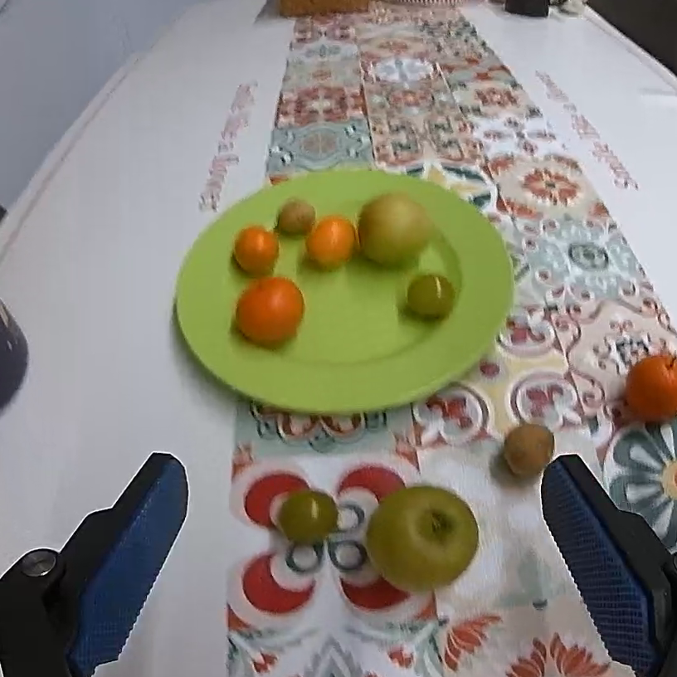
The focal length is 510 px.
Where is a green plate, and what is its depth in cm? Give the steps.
Pixel: (358, 353)
Edges: (176, 307), (511, 276)
Size in the image = sqrt((511 - 176)**2 + (307 - 276)**2) = 336 px
Real size ~ 21.4 cm
Depth = focal length * real size / size in the image = 510 * 21.4 / 336 = 32.5 cm
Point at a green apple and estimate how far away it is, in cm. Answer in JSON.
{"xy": [422, 536], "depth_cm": 19.2}
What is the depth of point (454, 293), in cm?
31.0
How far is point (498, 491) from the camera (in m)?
0.25
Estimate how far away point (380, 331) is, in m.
0.31
